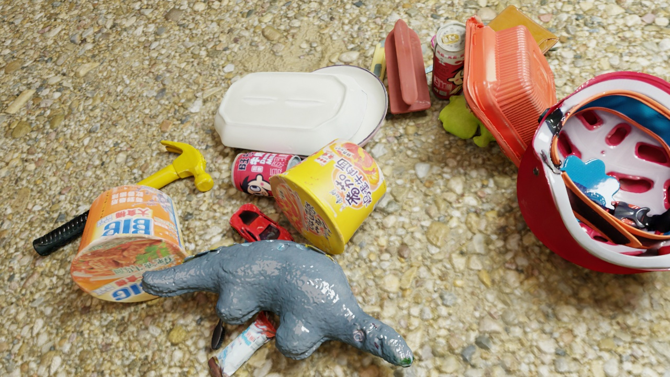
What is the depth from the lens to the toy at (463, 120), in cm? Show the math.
Opposite edges: (449, 97), (485, 147)
Real size across the line of sight ≈ 9.3 cm
Size in pixels = sqrt((485 - 449)^2 + (147 - 97)^2) = 62 px
Focal length ≈ 480 px
Distance from the camera = focal length * real size / size in pixels = 480 * 9.3 / 62 = 72.0 cm
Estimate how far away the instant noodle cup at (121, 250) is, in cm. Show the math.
Opposite edges: (128, 184), (128, 302)
Real size across the line of sight ≈ 16.7 cm
Size in pixels = 302 - 184 = 118 px
Distance from the camera = focal length * real size / size in pixels = 480 * 16.7 / 118 = 67.9 cm
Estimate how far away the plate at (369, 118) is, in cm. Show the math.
Opposite edges: (321, 67), (363, 145)
Real size across the line of sight ≈ 14.4 cm
Size in pixels = sqrt((363 - 321)^2 + (145 - 67)^2) = 89 px
Distance from the camera = focal length * real size / size in pixels = 480 * 14.4 / 89 = 77.7 cm
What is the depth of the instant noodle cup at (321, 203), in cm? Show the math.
Opposite edges: (291, 224), (377, 163)
Real size across the line of sight ≈ 14.5 cm
Size in pixels = sqrt((377 - 291)^2 + (224 - 163)^2) = 105 px
Distance from the camera = focal length * real size / size in pixels = 480 * 14.5 / 105 = 66.3 cm
